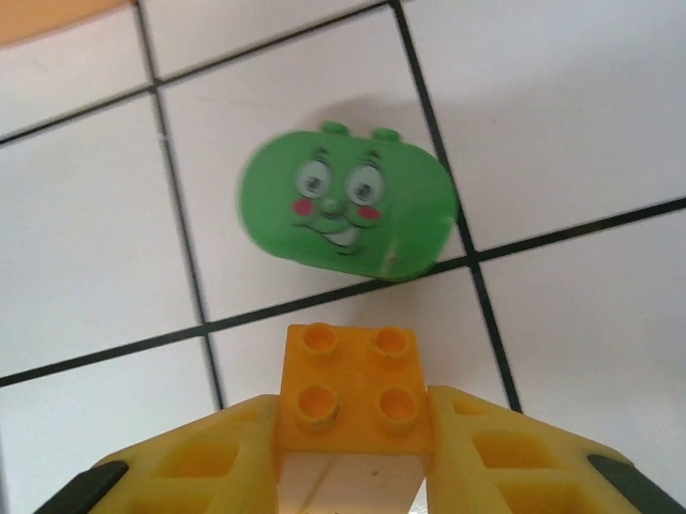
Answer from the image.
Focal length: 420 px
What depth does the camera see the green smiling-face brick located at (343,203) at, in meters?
0.119 m

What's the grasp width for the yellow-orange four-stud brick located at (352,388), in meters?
0.030 m

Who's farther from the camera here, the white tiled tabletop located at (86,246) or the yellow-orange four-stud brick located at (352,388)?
The white tiled tabletop

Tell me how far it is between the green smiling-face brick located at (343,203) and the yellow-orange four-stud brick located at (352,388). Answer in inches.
2.1 in

